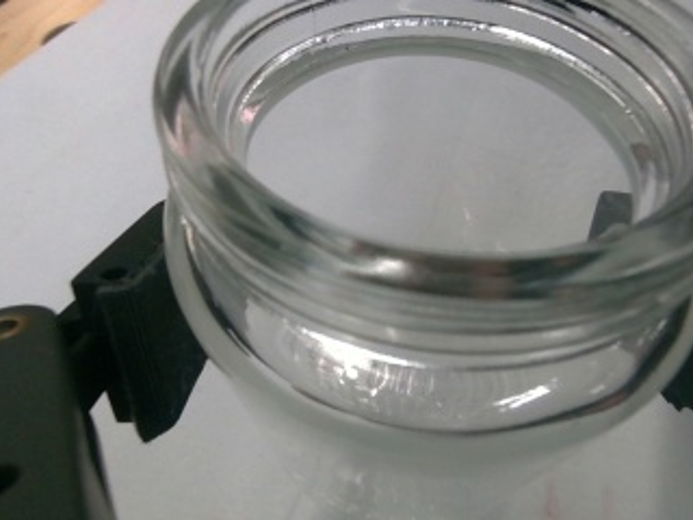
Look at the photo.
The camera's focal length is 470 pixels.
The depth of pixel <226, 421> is 20.0 cm.
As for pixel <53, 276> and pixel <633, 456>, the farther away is pixel <53, 276>.
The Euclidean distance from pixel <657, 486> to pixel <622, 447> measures 1.8 cm.
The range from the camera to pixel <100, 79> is 32.8 cm.
